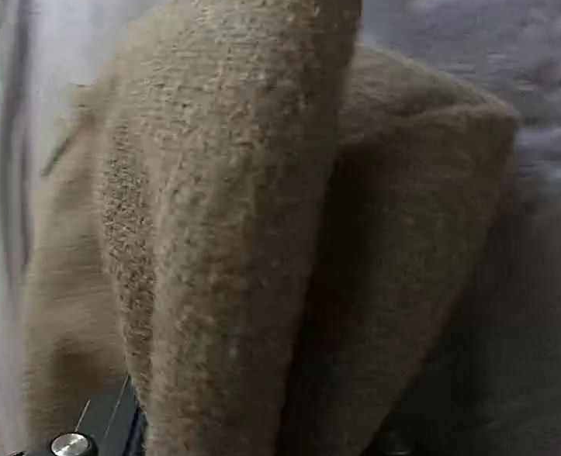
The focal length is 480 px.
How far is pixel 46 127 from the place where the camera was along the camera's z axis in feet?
1.221

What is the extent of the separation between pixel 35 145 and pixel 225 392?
1.435 feet

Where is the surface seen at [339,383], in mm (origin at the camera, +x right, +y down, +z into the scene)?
(9, 23, 69)

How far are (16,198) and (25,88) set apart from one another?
13.6 centimetres

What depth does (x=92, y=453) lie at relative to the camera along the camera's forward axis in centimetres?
7.6

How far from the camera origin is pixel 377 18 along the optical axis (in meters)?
0.099

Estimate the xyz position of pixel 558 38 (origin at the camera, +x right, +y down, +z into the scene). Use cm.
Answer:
(4.7, -3.1, 6.6)

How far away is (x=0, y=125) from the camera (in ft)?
1.682

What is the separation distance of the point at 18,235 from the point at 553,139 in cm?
52.9

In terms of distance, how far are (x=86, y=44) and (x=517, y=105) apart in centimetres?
28.0

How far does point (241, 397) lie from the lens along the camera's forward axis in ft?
0.204

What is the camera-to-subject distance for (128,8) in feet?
0.704

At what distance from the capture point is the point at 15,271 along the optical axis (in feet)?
1.562

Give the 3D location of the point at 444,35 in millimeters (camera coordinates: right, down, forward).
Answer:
(33, -38, 85)

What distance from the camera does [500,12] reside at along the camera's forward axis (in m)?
0.074

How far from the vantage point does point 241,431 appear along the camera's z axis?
6.3cm
